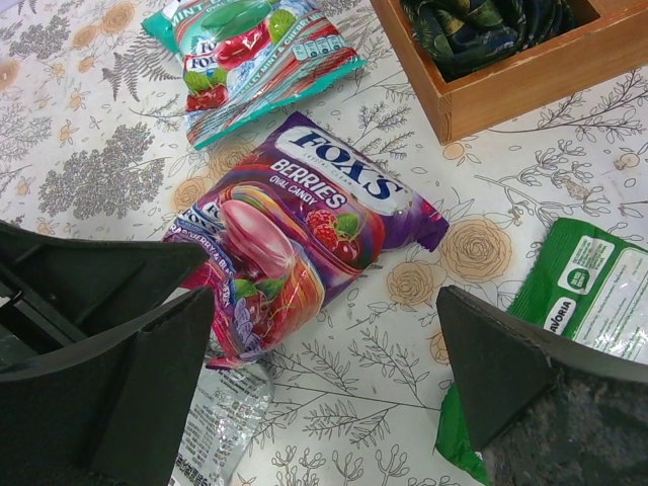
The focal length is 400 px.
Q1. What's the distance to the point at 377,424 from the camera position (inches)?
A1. 8.4

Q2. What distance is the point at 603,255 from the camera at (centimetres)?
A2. 18.7

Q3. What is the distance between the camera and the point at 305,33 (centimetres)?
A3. 27.1

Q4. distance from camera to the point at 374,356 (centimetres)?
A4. 22.4

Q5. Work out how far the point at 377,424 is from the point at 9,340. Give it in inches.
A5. 7.0

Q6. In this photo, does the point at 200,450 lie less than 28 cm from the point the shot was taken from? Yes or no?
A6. Yes.

